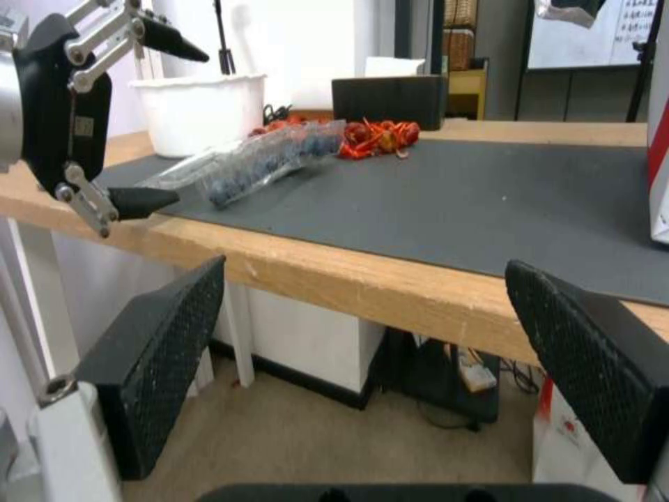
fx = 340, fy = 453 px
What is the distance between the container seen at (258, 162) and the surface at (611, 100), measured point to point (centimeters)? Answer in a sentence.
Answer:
The straight-line distance between the container seen at (258, 162) and the surface at (611, 100) is 262.6 cm.
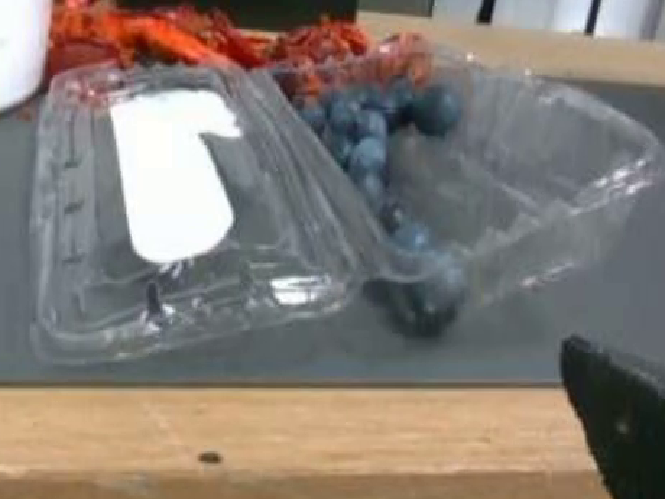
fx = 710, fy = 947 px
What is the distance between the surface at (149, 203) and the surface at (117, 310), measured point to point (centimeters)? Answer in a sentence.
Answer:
The straight-line distance between the surface at (149, 203) and the surface at (117, 310) is 4.1 cm.
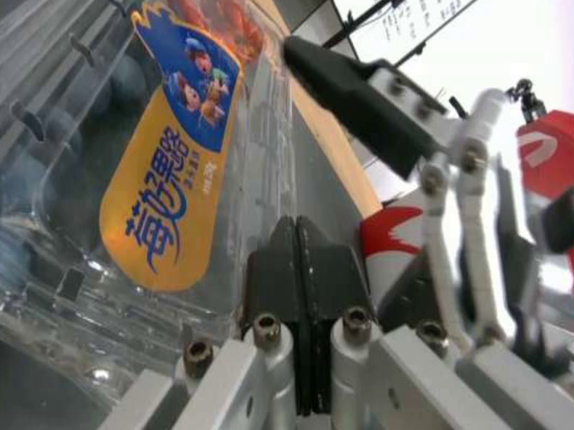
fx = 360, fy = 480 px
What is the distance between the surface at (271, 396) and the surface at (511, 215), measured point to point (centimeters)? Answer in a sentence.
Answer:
The straight-line distance between the surface at (271, 396) and the surface at (511, 215) is 10.1 cm.
